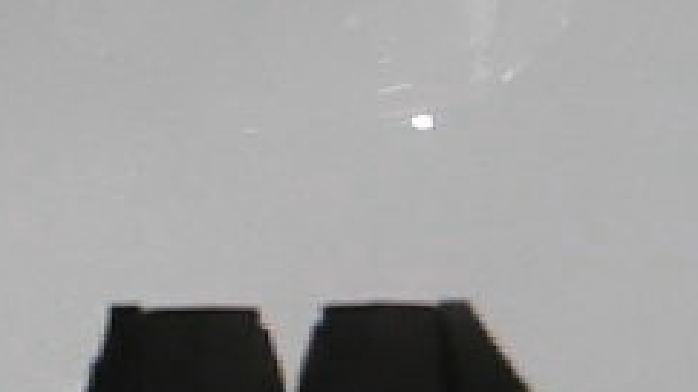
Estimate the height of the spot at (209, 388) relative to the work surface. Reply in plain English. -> It's 175 mm up.
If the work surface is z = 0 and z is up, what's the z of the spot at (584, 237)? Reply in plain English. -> Its height is 0 mm.
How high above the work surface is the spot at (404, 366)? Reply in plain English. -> Its height is 173 mm.
